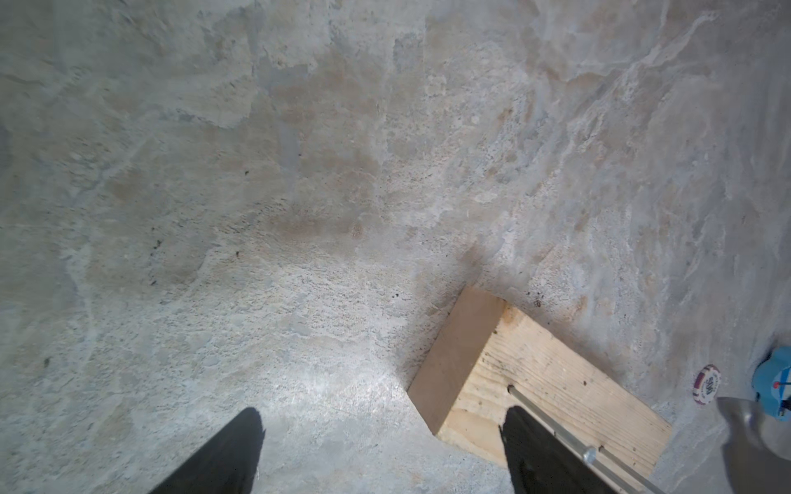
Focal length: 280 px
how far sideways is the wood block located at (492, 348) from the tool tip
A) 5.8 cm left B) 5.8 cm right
B
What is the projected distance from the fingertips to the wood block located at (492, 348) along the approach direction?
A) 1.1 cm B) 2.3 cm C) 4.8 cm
C
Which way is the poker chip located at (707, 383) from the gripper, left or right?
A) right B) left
A
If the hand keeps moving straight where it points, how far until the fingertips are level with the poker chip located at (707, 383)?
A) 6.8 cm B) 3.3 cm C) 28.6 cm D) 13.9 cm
D
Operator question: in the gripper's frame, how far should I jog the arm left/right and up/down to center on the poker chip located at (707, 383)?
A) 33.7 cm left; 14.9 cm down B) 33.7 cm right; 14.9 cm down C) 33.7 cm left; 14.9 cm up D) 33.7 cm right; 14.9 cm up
B
